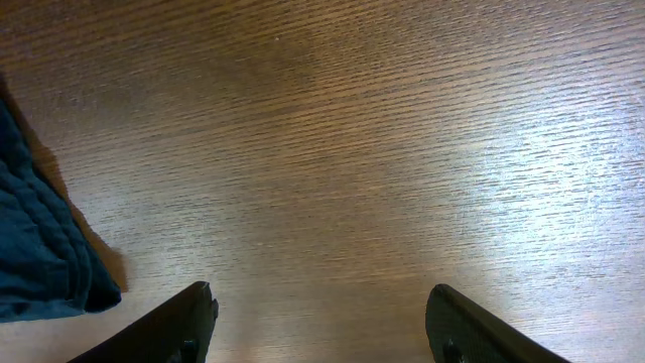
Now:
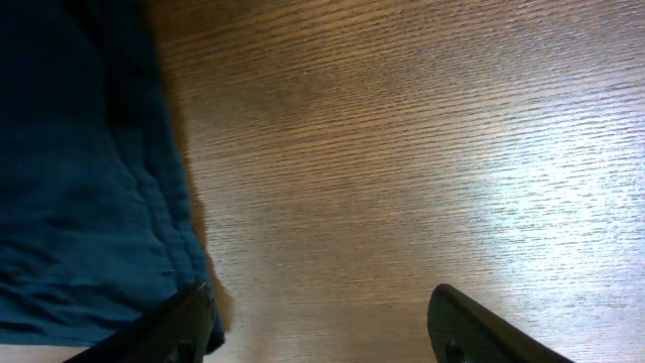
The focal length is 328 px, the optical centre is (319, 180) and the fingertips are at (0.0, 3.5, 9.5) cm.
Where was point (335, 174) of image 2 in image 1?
[312, 148]
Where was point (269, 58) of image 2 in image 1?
[238, 23]
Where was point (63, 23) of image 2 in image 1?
out of view
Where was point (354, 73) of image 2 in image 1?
[328, 38]
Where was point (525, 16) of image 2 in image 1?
out of view
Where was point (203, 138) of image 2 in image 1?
[172, 112]
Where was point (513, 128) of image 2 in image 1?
[494, 95]
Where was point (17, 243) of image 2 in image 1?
out of view
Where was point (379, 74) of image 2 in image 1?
[354, 38]
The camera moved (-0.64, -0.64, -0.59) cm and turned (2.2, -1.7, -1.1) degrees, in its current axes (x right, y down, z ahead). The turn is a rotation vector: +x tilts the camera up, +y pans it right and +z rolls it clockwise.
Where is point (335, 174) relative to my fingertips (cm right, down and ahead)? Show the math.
In image 1: (312, 148)
Lens distortion: small
With the camera's turn undone = (312, 148) rotated by (-2.2, 1.7, 1.1) degrees = (322, 161)
Disparity in x = 322 − 335 = -13 px
Pixels from centre = 322 − 319 = 3 px
Depth = (focal length × move right − pixels from centre × move ahead) / disparity = (328 × (-0.64) − 3 × (-0.59)) / (-13) = (-209.92 − (-1.77)) / (-13) = -208.15 / (-13) = 16.0 cm
Right of the camera = (x − centre x) × depth / focal length = (335 − 319) × 16.0 / 328 = 0.8 cm
Down from the camera = (y − centre y) × depth / focal length = (174 − 180) × 16.0 / 328 = -0.3 cm
From the fingertips = (right, down, depth) − fingertips = (0.8, -0.3, 16.0) − (0.0, 3.5, 9.5) = (0.8, -3.8, 6.5) cm
Would closing now pinch that exact spot? no
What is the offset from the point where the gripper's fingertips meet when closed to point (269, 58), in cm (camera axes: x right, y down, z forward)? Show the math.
In image 1: (238, 23)
Lens distortion: small, but there's too little parallax to triangulate reliably
Depth by eye ≈ 14.1 cm
Right of the camera = (x − centre x) × depth / focal length = (269 − 319) × 14.1 / 328 = -2.1 cm
Down from the camera = (y − centre y) × depth / focal length = (58 − 180) × 14.1 / 328 = -5.2 cm
From the fingertips = (right, down, depth) − fingertips = (-2.1, -5.2, 14.1) − (0.0, 3.5, 9.5) = (-2.1, -8.7, 4.6) cm
Would closing now pinch that exact spot? no
